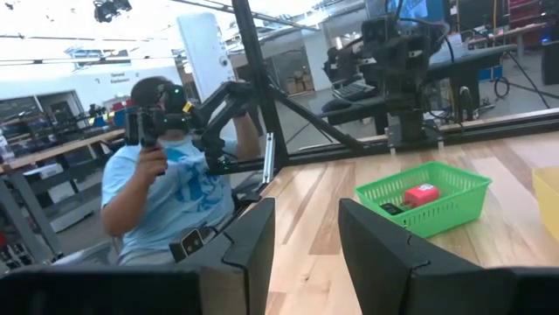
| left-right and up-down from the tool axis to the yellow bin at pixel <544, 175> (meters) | 0.31 right, 0.08 down |
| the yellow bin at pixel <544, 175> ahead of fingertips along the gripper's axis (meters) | 0.22 |
